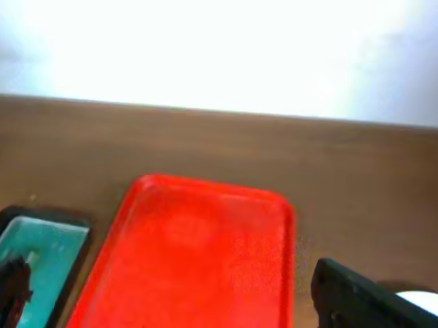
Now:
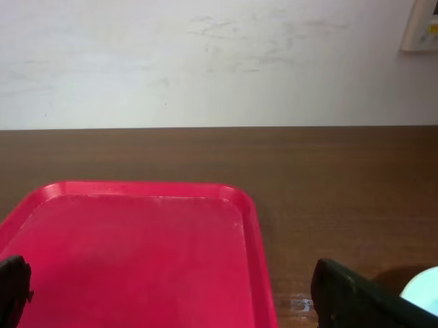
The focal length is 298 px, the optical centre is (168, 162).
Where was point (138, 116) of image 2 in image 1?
[209, 101]
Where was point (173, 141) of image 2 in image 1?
[237, 132]
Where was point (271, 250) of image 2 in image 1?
[299, 255]
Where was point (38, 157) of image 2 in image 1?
[129, 138]
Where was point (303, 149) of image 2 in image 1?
[351, 155]
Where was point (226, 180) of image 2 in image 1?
[277, 184]
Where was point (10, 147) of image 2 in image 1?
[105, 124]
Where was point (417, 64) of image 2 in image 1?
out of view
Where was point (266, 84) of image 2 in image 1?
[331, 87]
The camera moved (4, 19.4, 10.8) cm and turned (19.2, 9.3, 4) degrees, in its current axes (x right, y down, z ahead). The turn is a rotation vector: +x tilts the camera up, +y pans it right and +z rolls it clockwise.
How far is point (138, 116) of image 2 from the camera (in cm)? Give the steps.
In image 1: (209, 101)
Lens distortion: small
Corrected for the turn = (209, 101) rotated by (-19.2, -9.3, -4) degrees = (159, 201)
Parallax in y = 201 - 116 = 85 px
Pixels from centre = 201 - 162 = 39 px
Depth = (focal length * move down - pixels from centre * move ahead) / parallax = (298 * 19.4 - 39 * 10.8) / 85 = (5781.2 - 421.2) / 85 = 5360 / 85 = 63.1 cm
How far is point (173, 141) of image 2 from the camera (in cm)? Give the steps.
In image 1: (237, 132)
Lens distortion: small
Corrected for the turn = (237, 132) rotated by (-19.2, -9.3, -4) degrees = (189, 230)
Parallax in y = 230 - 141 = 89 px
Pixels from centre = 230 - 162 = 68 px
Depth = (focal length * move down - pixels from centre * move ahead) / parallax = (298 * 19.4 - 68 * 10.8) / 89 = (5781.2 - 734.4) / 89 = 5046.8 / 89 = 56.7 cm
